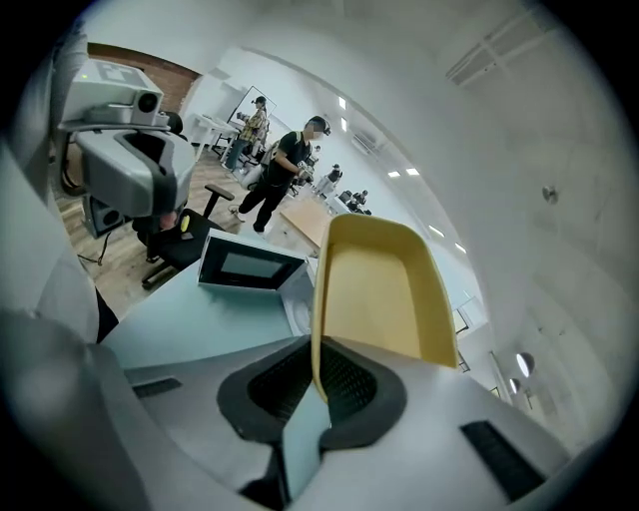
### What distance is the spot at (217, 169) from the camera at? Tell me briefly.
From where the picture was taken, the spot at (217, 169) is about 2.379 m away.

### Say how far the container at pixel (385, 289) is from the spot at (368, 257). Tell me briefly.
The straight-line distance between the container at pixel (385, 289) and the spot at (368, 257) is 0.038 m.

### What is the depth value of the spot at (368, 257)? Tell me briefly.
In this image, the depth of the spot at (368, 257) is roughly 0.159 m.

